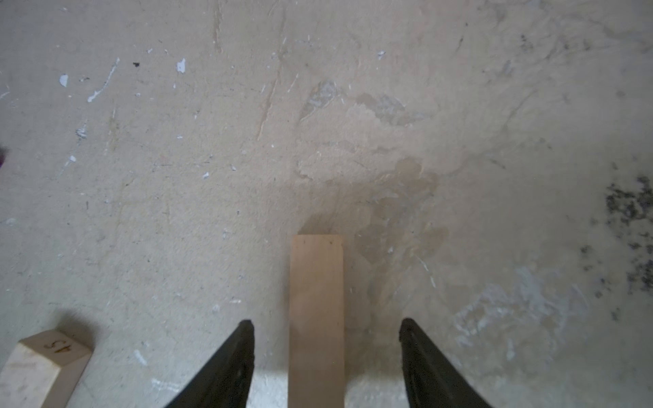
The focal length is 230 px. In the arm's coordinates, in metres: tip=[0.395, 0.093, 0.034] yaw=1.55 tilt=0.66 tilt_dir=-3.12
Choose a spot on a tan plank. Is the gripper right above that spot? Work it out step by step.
Tan plank: at (316, 275)
Where the gripper would land: (323, 326)
Offset right in the picture: about -0.003 m
Offset up in the picture: about 0.021 m
Picture right, in the arm's axes = (cos(yaw), sin(yaw)) = (cos(1.55), sin(1.55)) = (0.021, 1.000)
Picture up, in the arm's axes = (-sin(yaw), cos(yaw)) = (-1.000, 0.021)
Move = offset right * picture right + offset up * picture up = -0.003 * (0.021, 1.000) + 0.021 * (-1.000, 0.021) = (-0.021, -0.003) m
Goal = tip + move = (0.395, 0.093) + (-0.021, -0.003) = (0.374, 0.090) m
Length of the move = sqrt((-0.021)^2 + (-0.003)^2) = 0.021 m
Lined up (within 0.02 m)? 0.021 >= 0.02, so no
